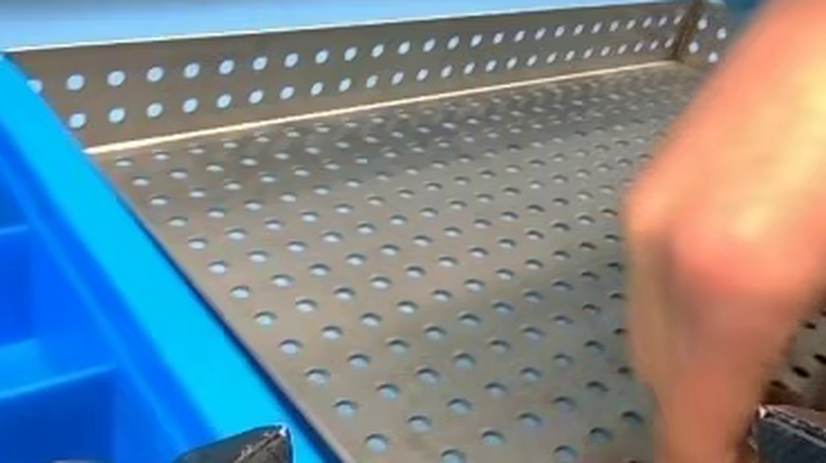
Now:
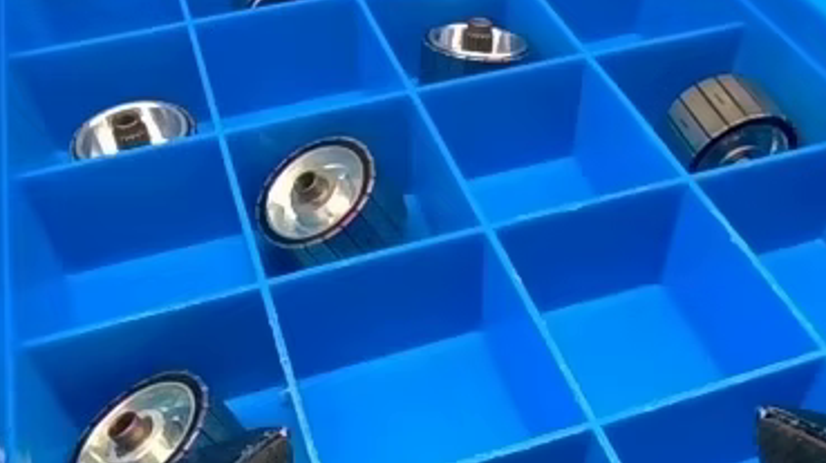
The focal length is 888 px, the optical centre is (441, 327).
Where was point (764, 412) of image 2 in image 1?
on the gripper
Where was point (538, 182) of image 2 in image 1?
out of view
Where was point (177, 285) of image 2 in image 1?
out of view
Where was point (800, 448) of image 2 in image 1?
on the gripper
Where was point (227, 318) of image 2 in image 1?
out of view
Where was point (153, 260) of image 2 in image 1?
out of view
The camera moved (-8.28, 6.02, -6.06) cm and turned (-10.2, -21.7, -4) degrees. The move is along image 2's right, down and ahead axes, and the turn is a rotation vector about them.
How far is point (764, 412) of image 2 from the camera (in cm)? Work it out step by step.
Same point in image 1: it moves with the camera, so can't triangulate
Estimated depth ~ 10.4 cm
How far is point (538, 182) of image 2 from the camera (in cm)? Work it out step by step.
Same point in image 1: out of view, so can't triangulate
Estimated depth ~ 26.5 cm
